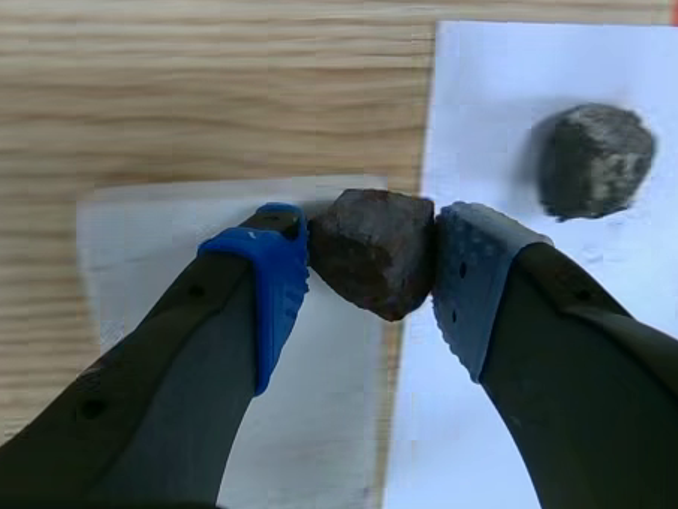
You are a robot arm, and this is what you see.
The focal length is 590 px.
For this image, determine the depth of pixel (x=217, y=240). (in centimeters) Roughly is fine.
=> Approx. 12 centimeters.
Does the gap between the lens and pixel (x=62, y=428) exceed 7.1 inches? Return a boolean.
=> False
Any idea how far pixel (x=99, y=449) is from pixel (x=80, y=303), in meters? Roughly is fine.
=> Approx. 0.07 meters.
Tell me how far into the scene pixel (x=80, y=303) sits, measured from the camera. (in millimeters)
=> Approx. 128 millimeters.
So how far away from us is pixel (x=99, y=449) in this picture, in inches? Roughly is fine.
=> Approx. 3 inches.
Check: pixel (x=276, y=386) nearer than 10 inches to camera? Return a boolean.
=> True
